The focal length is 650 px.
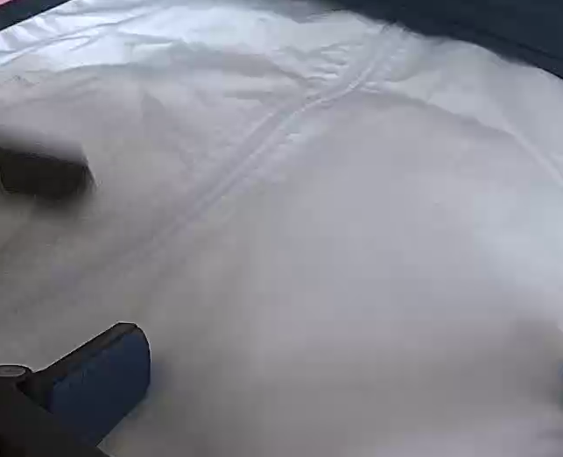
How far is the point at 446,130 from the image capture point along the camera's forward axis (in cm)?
22.7

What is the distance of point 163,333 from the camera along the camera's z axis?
0.166 metres

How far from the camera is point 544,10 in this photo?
291 millimetres

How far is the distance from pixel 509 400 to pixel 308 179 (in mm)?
99

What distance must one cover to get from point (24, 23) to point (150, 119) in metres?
0.154

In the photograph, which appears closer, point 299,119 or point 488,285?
point 488,285

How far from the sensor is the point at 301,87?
0.258m

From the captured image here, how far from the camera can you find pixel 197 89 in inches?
10.31

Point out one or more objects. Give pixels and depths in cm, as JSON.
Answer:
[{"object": "navy-and-white nylon jacket", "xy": [348, 191], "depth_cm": 20.5}]

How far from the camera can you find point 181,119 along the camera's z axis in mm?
245

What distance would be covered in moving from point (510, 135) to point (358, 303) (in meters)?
0.095

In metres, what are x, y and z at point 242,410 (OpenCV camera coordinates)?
(-0.010, 0.042, 0.147)

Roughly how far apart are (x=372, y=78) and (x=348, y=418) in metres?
0.160

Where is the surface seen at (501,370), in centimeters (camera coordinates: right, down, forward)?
(5.2, 3.5, 14.9)

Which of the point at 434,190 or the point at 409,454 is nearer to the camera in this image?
the point at 409,454

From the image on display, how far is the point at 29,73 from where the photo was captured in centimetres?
28.9

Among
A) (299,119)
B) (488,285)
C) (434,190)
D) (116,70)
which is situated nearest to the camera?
(488,285)

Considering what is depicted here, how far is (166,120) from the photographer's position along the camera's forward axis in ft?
0.804
